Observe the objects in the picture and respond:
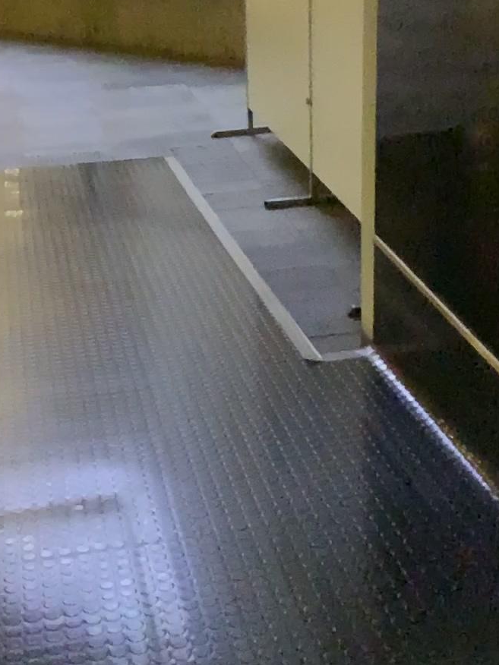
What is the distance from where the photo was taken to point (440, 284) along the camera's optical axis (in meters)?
2.81

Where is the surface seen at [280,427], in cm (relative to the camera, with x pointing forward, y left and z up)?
(291, -7, -23)

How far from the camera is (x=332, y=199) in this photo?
4.89 m

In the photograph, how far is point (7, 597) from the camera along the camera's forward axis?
2262 millimetres

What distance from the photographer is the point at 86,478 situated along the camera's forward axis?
8.83 feet

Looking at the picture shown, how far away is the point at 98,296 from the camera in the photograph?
384 cm

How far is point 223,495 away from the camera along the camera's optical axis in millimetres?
2601

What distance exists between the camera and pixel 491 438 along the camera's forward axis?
8.58 feet

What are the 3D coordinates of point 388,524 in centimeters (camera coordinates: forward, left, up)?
(246, -28, -38)

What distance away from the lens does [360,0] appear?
4.34 m

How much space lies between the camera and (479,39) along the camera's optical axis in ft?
7.52
